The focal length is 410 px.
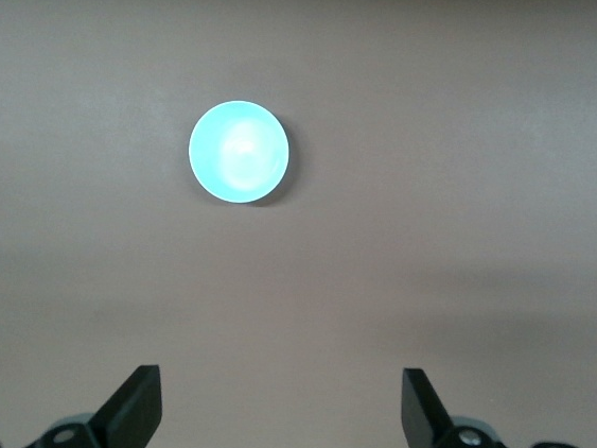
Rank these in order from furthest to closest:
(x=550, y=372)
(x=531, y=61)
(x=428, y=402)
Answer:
1. (x=550, y=372)
2. (x=531, y=61)
3. (x=428, y=402)

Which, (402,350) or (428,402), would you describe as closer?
(428,402)

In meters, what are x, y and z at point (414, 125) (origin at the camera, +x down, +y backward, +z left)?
(-0.125, -0.519, -0.148)

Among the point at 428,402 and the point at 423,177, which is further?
the point at 423,177

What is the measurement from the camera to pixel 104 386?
1.925 feet

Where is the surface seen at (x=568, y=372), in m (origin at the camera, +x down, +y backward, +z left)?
(0.200, -0.536, -0.366)

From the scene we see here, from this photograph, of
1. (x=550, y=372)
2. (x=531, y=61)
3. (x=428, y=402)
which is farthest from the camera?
(x=550, y=372)

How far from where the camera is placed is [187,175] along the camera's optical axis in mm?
548

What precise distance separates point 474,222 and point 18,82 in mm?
627

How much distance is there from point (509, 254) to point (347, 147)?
0.255m

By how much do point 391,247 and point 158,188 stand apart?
0.319m

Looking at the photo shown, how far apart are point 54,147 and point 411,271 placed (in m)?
0.504

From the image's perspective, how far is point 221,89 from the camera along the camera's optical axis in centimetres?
53.3

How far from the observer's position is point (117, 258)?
22.29 inches

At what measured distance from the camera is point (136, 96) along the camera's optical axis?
1.777ft

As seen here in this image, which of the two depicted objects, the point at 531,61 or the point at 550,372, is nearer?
the point at 531,61

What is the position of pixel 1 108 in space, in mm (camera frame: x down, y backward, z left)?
(-153, -556, 395)

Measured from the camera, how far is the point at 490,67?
50.5 cm

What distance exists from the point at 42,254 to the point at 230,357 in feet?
0.968

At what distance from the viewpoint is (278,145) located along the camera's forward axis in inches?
20.50

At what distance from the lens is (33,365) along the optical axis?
59.1cm

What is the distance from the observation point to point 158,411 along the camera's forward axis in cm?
14.9

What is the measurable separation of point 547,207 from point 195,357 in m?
0.512
